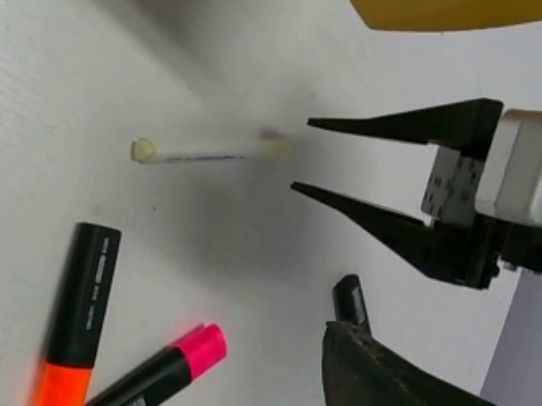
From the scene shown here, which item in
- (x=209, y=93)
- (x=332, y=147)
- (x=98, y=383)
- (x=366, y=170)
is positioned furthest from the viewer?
(x=366, y=170)

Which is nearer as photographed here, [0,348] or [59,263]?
[0,348]

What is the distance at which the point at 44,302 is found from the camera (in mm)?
305

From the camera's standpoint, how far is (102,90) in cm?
31.7

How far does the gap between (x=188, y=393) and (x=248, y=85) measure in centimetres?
19.7

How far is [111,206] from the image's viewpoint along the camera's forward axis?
0.33 meters

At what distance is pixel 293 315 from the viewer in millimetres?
475

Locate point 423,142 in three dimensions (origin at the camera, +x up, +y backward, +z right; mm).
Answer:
(30, -347, 77)

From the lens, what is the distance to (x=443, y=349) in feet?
2.30

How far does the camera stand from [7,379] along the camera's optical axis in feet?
0.97

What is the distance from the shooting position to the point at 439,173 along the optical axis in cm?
38.4

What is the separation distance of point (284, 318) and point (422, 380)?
36.5cm

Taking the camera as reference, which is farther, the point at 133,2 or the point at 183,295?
the point at 183,295

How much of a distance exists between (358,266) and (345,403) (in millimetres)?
413

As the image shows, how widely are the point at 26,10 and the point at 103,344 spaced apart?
0.573 feet

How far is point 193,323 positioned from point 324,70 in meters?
0.20

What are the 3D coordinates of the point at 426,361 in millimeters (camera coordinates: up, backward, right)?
(-164, -675, 159)

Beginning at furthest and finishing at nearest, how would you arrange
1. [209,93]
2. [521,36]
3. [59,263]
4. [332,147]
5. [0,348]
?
[521,36] → [332,147] → [209,93] → [59,263] → [0,348]

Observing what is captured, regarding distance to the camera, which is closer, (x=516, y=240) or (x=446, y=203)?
(x=516, y=240)

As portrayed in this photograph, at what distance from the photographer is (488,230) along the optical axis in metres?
0.32

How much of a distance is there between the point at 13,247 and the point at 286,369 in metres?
0.25

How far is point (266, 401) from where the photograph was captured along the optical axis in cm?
46.6

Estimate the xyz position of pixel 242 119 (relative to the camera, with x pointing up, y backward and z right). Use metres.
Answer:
(0.050, -0.401, -0.018)
